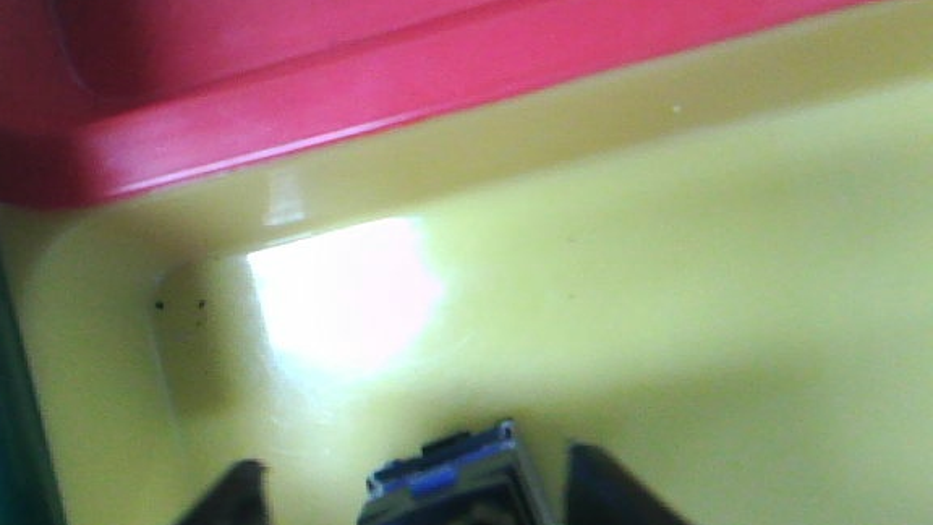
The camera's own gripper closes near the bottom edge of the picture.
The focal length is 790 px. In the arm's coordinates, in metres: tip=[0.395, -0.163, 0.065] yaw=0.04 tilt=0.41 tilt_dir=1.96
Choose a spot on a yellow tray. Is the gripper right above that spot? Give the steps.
Yellow tray: pixel (664, 260)
Where the gripper would land: (424, 514)
Error right in the image ≈ 0.044 m
Error up in the image ≈ 0.039 m
Image right, in the arm's axes = (cos(yaw), sin(yaw)) = (cos(0.04), sin(0.04)) = (0.999, 0.040)
Image up, in the arm's axes = (-sin(yaw), cos(yaw)) = (-0.040, 0.999)
Move = error right × image right + error up × image up = 0.044 × (0.999, 0.040) + 0.039 × (-0.040, 0.999) = (0.042, 0.041) m
Goal = tip + move = (0.395, -0.163) + (0.042, 0.041) = (0.437, -0.122) m
Distance to move = √(0.042² + 0.041²) = 0.059 m
Lined up (within 0.02 m)? 0.059 ≥ 0.02, so no
